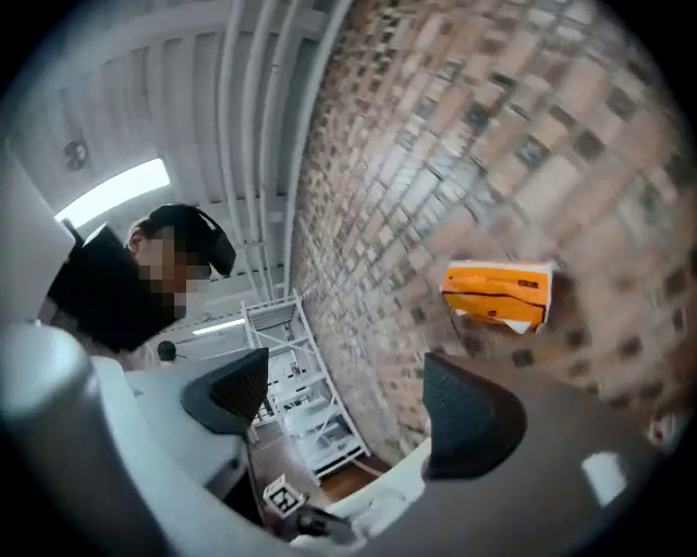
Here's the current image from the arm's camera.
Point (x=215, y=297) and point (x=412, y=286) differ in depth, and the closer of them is point (x=412, y=286).
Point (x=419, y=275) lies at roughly 39.6 cm from the camera.
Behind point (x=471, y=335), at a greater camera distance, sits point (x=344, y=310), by 53.5 cm.
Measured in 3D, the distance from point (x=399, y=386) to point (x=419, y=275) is 47.0 cm.
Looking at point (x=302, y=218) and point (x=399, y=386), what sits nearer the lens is point (x=399, y=386).
